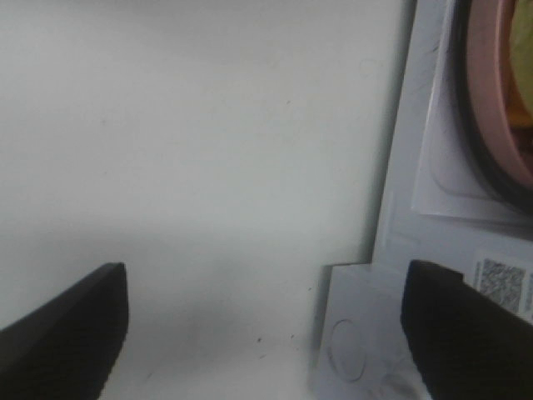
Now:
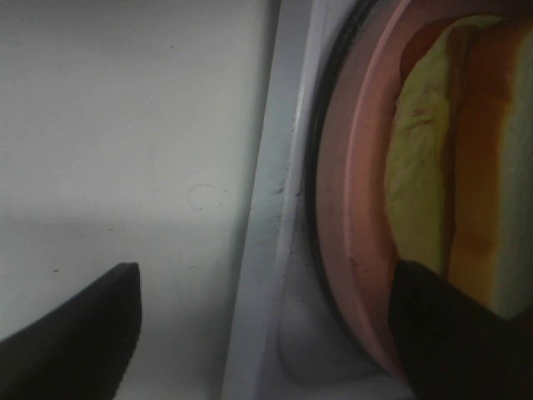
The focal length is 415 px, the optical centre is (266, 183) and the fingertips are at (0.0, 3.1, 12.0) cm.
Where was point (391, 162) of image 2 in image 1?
[516, 23]
